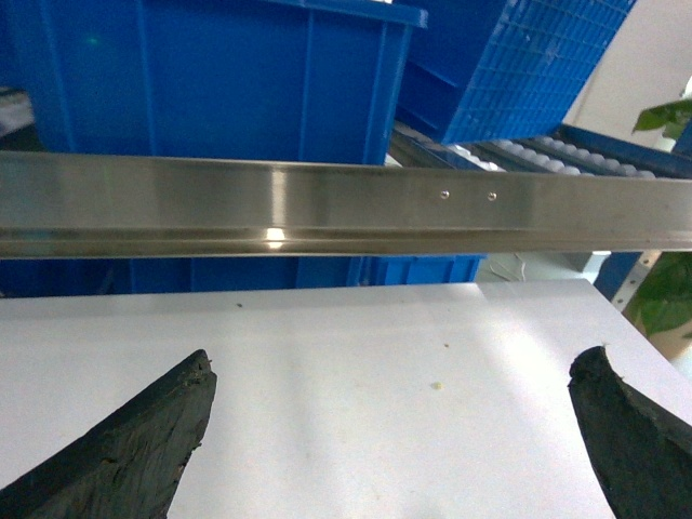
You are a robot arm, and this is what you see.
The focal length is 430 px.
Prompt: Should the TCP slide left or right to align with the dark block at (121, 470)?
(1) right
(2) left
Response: 2

